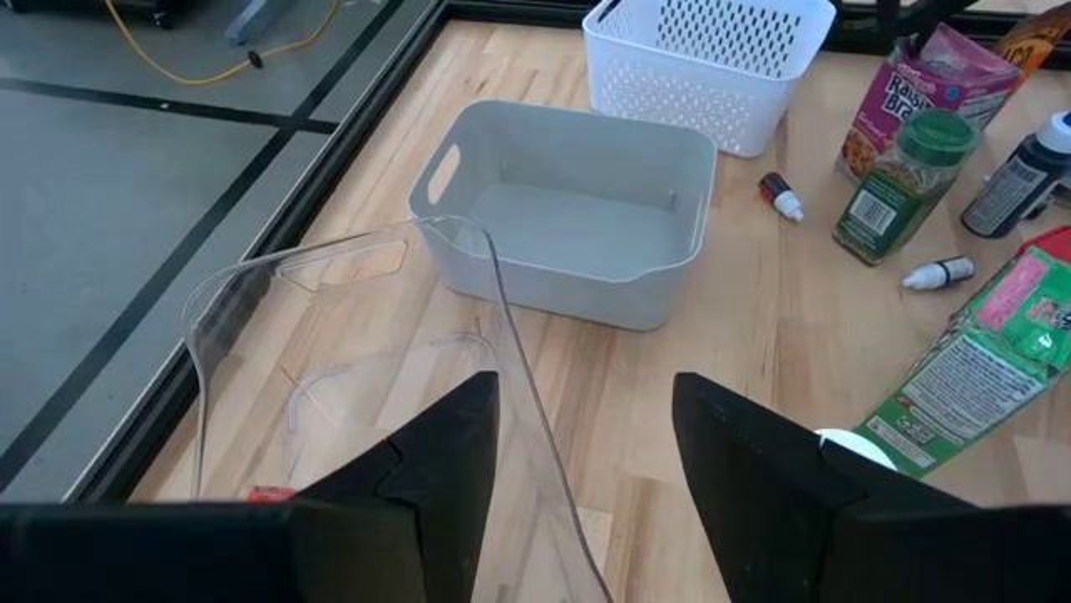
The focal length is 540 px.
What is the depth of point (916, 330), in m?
0.38
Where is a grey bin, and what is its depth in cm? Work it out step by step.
Location: (586, 185)
Edge pixels: (538, 307), (577, 111)
Size in pixels = √((577 − 538)² + (307 − 111)²) = 200 px
Physical size ≈ 15.4 cm
Depth = focal length × physical size ÷ size in pixels = 540 × 15.4 ÷ 200 = 41.6 cm
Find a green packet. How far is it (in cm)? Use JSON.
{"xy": [998, 357], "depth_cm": 23.5}
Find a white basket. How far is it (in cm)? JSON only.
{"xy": [696, 61], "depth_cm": 43.8}
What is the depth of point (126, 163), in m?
1.90
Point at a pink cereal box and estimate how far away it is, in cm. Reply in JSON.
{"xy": [958, 77], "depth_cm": 35.4}
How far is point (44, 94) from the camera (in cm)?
216.3
